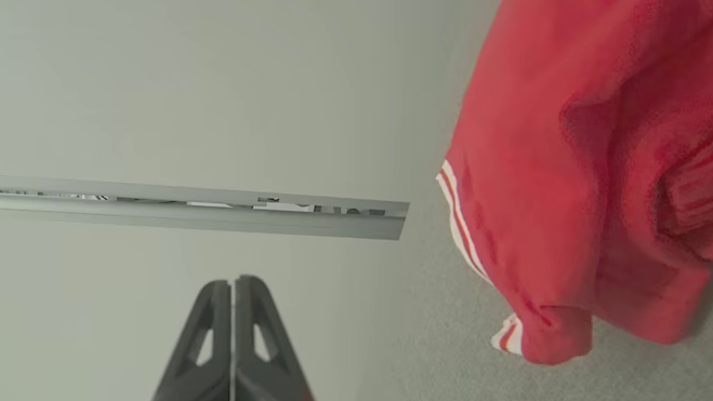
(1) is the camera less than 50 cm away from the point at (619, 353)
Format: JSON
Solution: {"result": true}
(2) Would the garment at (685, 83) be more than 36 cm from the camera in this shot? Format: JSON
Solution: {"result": false}
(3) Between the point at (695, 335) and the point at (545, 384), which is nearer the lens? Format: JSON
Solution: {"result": "point at (695, 335)"}
